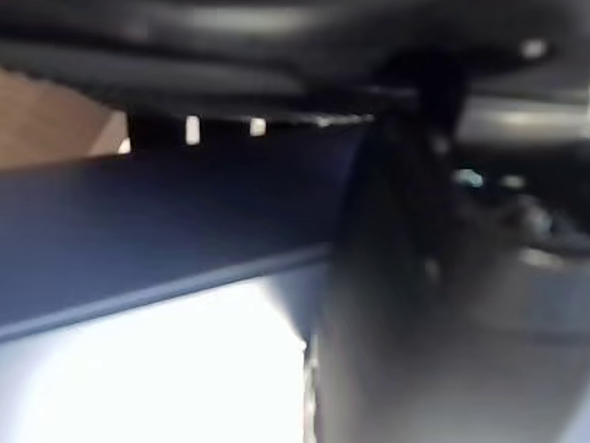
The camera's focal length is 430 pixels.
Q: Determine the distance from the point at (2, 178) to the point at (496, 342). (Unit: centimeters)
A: Straight line: 11.2 cm.
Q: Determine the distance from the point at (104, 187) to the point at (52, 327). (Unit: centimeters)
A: Straight line: 2.7 cm.
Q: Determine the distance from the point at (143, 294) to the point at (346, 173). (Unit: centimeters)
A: Straight line: 4.1 cm.
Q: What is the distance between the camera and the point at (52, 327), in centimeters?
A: Approximately 7.6 cm.
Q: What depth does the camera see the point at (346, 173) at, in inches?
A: 3.1 in from the camera.
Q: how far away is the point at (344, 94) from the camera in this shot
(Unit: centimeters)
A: Roughly 4.9 cm.
